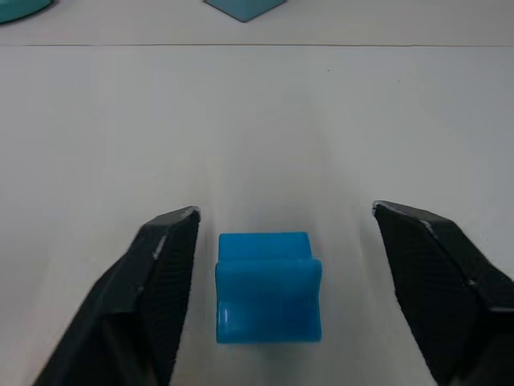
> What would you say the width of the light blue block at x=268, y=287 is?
Looks like 1 in.
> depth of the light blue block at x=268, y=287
It's 3 in away.
